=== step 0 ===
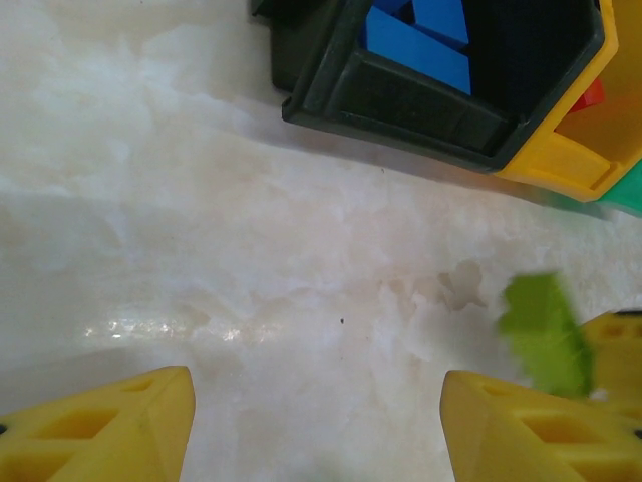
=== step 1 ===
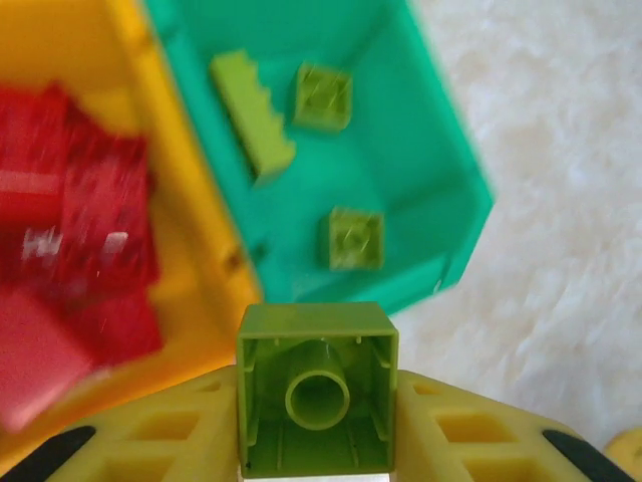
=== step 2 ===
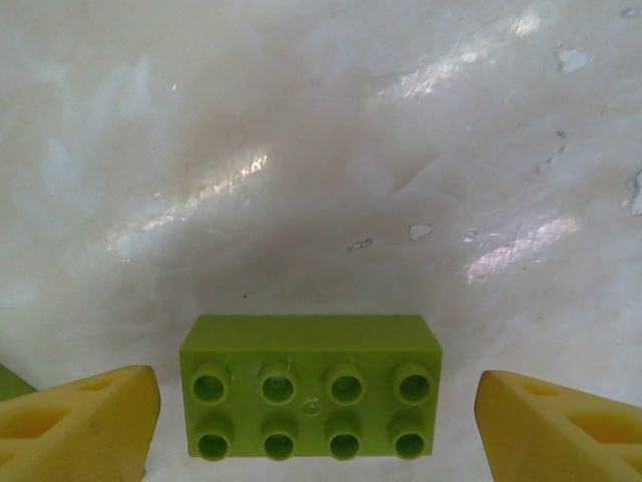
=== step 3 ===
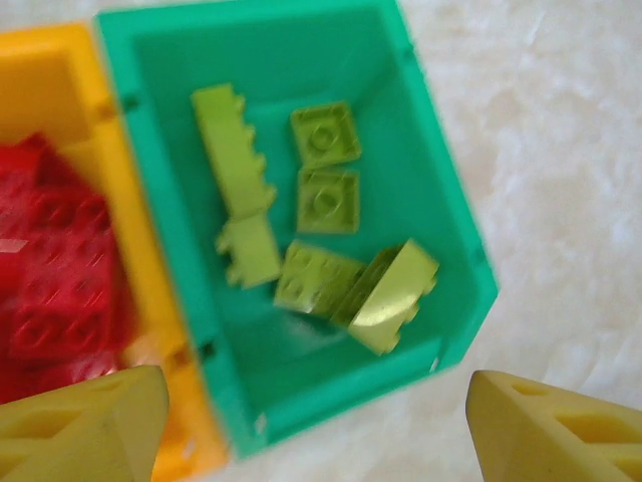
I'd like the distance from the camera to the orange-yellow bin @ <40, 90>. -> 5.8 inches
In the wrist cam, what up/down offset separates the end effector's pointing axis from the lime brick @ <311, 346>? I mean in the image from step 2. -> 0.3 inches up
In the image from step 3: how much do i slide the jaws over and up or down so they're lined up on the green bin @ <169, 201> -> 2.0 inches to the left, 1.0 inches up
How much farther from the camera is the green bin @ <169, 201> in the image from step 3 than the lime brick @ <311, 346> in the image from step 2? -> 1.5 inches
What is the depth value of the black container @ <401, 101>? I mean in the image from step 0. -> 5.5 inches
